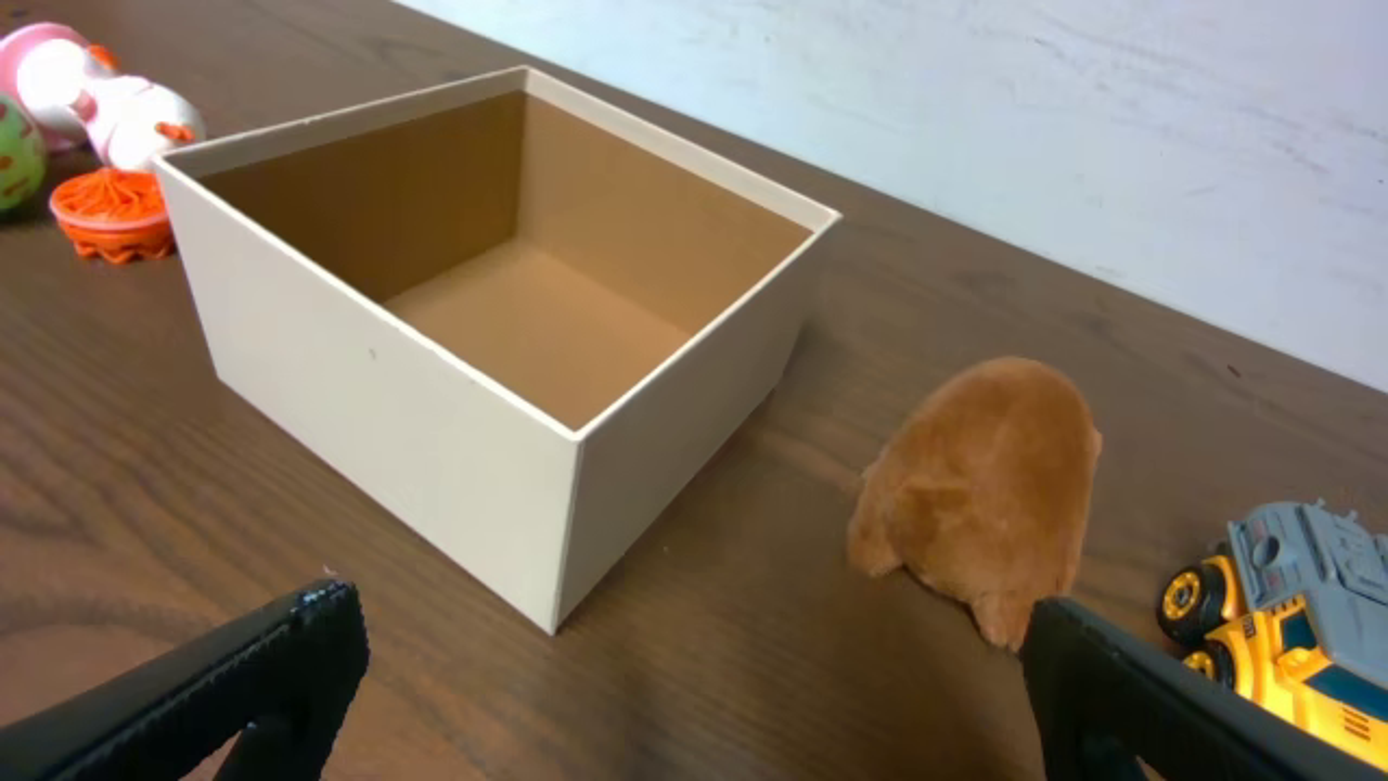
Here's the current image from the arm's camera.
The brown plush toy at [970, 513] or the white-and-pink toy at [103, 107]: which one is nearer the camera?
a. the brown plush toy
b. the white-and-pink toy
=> a
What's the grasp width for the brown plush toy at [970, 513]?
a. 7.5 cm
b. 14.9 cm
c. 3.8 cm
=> a
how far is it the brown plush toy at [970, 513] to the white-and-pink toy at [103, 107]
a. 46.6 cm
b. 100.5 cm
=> a
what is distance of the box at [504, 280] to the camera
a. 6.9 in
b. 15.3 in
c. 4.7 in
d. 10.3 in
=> b
